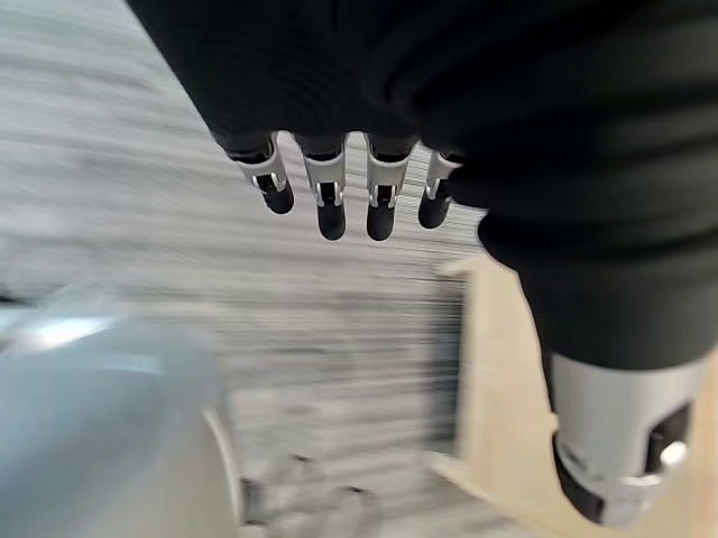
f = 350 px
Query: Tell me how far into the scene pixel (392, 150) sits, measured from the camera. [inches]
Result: About 5.0 in
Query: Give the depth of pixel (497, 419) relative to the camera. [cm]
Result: About 51.0 cm
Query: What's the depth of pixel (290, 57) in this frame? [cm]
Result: About 6.1 cm
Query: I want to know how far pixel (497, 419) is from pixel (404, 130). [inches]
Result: About 20.2 in
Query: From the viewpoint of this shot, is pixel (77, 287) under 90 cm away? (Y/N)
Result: Y
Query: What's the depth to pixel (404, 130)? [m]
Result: About 0.086 m
